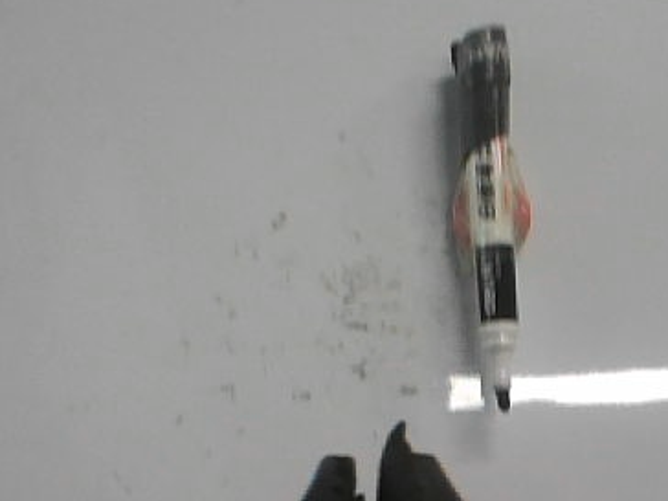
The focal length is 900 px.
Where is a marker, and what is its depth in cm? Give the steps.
Position in the image: (489, 210)
Endpoints: (490, 26), (490, 386)
Span in the image = 386 - 26 = 360 px
Physical span ≈ 12.9 cm
Distance from the camera = focal length · physical span / span in the image = 900 · 12.9 / 360 = 32.2 cm
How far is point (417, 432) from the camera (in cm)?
34.0
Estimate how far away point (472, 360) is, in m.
0.344
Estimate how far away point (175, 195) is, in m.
0.353
